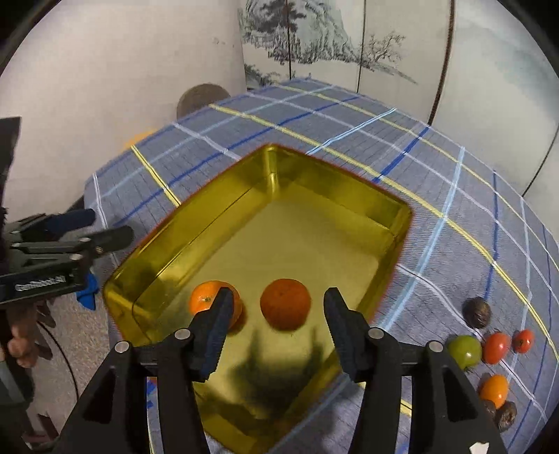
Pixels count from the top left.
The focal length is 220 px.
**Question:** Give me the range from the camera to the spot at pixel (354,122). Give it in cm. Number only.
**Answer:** 36

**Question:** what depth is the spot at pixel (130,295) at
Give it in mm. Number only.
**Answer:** 164

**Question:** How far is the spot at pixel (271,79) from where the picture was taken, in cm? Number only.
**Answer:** 124

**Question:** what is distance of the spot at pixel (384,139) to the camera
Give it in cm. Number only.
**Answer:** 33

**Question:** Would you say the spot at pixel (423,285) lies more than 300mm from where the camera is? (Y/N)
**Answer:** N

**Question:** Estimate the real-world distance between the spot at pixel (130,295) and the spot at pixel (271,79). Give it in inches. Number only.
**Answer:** 64

